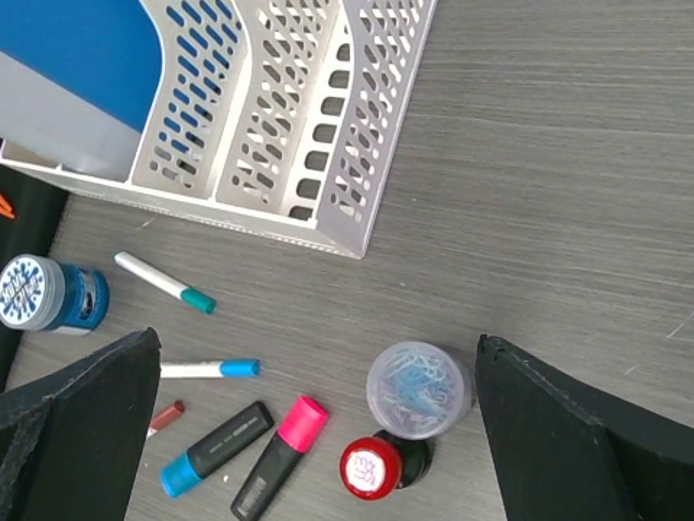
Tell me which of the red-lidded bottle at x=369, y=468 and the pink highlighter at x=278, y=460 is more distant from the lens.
pink highlighter
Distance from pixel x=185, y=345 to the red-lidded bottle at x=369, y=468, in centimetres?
22.0
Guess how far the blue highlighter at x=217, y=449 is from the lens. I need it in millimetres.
427
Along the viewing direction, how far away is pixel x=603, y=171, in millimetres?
380
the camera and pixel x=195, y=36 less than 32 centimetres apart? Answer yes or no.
No.
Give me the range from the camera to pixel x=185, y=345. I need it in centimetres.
47.5
